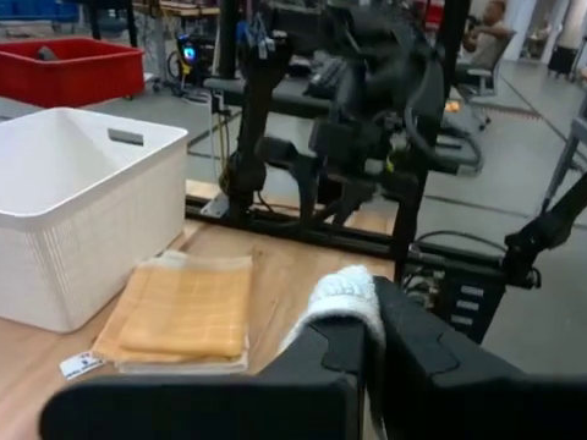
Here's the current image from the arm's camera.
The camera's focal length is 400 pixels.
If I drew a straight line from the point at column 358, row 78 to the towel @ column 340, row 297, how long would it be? 42.3 centimeters
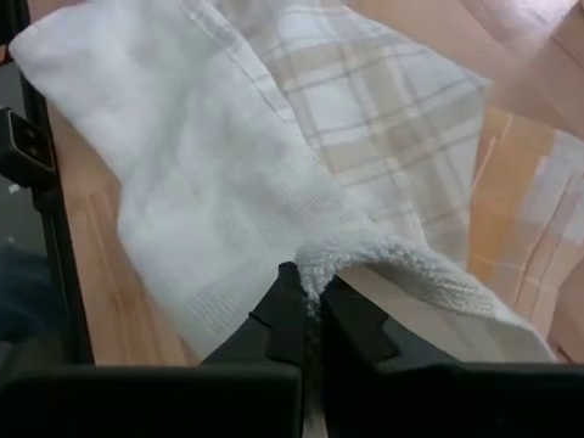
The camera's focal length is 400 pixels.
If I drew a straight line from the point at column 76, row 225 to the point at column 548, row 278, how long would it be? 33.6 centimeters
